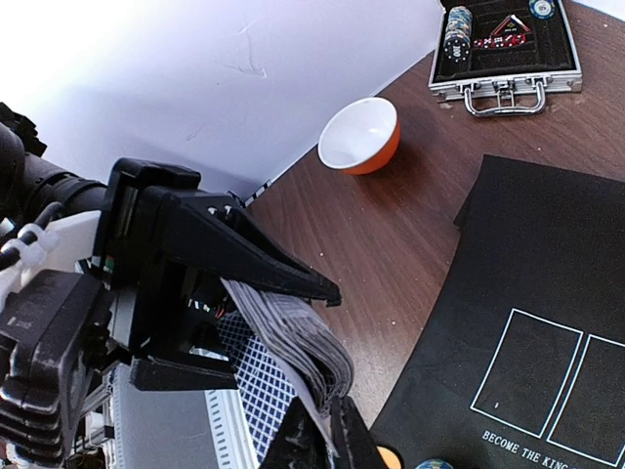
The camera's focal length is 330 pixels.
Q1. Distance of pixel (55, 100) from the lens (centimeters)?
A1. 40.1 centimeters

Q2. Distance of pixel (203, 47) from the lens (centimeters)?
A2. 44.0 centimeters

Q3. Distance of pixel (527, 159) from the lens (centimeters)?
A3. 30.6 centimeters

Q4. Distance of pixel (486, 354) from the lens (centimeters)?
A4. 25.1 centimeters

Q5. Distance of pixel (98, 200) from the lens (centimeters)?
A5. 13.0 centimeters

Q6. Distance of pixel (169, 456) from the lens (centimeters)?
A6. 42.2 centimeters

